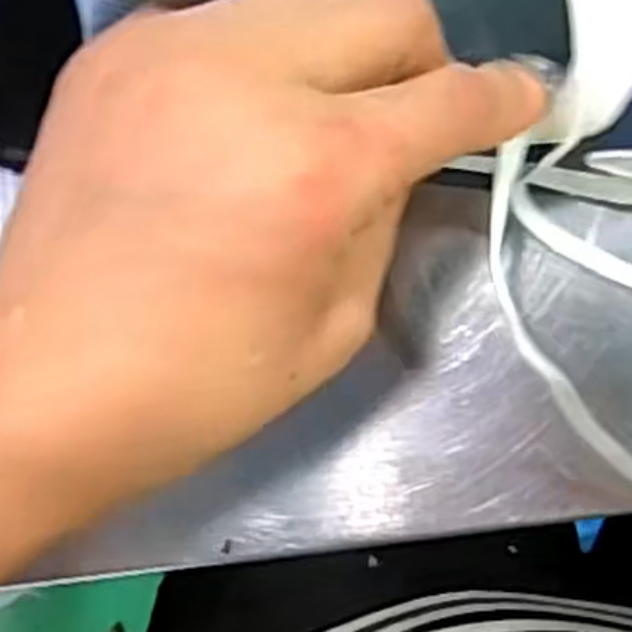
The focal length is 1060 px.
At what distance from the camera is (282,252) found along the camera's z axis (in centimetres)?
18.6

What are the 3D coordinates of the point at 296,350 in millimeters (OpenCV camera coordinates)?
(-4, 7, 204)

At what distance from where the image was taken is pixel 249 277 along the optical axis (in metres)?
0.186

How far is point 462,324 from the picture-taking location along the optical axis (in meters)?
0.322

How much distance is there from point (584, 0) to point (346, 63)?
0.186 feet

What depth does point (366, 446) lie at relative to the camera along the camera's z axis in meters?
0.325

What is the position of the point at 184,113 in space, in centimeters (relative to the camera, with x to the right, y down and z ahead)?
(-2.3, -3.6, 18.8)

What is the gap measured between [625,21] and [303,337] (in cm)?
9.8

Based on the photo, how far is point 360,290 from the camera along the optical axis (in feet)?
0.711

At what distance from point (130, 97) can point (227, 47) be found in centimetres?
2.0

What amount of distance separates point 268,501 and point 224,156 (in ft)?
0.546

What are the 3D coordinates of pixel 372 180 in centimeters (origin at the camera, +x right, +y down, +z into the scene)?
(1.0, -2.5, 19.0)

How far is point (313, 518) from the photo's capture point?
0.326 metres

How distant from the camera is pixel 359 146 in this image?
186 mm

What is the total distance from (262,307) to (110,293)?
0.091 feet

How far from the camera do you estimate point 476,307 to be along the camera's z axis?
0.321m

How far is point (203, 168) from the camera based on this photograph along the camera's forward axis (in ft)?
0.606
